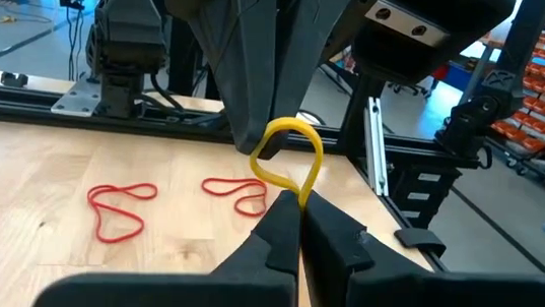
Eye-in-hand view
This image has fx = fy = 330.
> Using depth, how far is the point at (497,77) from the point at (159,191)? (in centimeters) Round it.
58
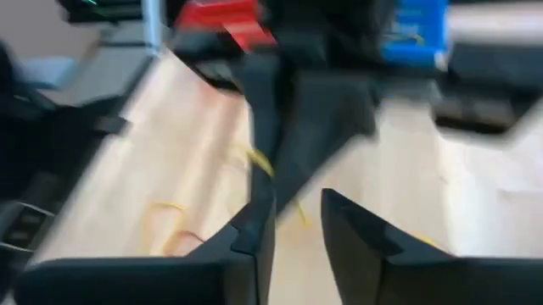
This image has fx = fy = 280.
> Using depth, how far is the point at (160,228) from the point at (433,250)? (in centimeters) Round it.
29
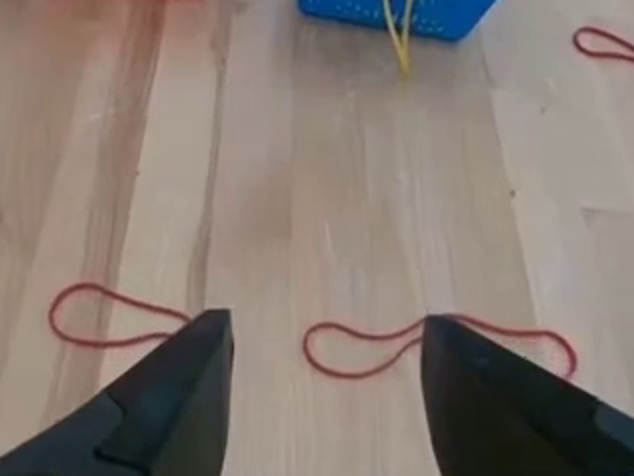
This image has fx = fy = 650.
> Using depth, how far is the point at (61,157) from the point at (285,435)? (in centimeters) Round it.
21
